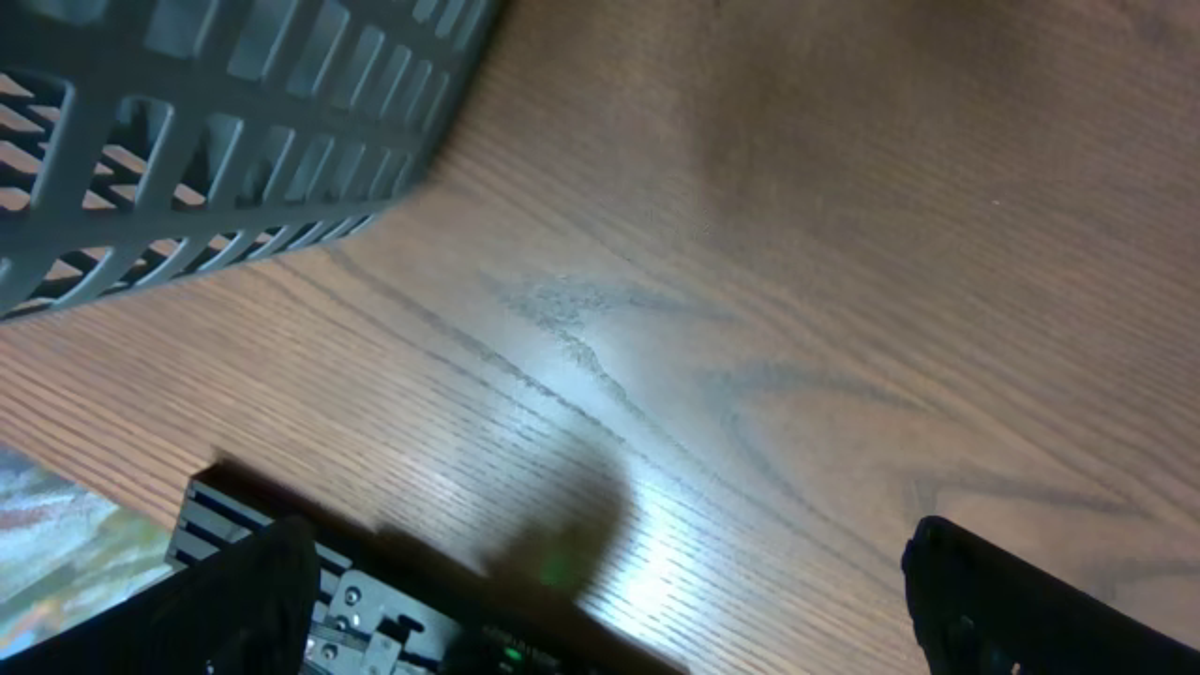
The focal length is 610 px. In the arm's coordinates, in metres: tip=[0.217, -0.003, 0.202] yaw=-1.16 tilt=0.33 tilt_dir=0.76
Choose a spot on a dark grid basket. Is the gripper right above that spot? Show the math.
Dark grid basket: pixel (222, 124)
Where the gripper would land: (651, 341)
Offset right in the picture ≈ -0.105 m
Offset up in the picture ≈ 0.077 m
Picture right, in the arm's axes = (cos(yaw), sin(yaw)) = (cos(-1.16), sin(-1.16)) = (0.399, -0.917)
Picture up, in the arm's axes = (-sin(yaw), cos(yaw)) = (0.917, 0.399)
Move = offset right * picture right + offset up * picture up = -0.105 * (0.399, -0.917) + 0.077 * (0.917, 0.399) = (0.029, 0.127) m
New position = tip + move = (0.217, -0.003) + (0.029, 0.127) = (0.246, 0.124) m
Length of the move = sqrt(0.029^2 + 0.127^2) = 0.130 m
Lined up (within 0.02 m)? 0.130 >= 0.02, so no
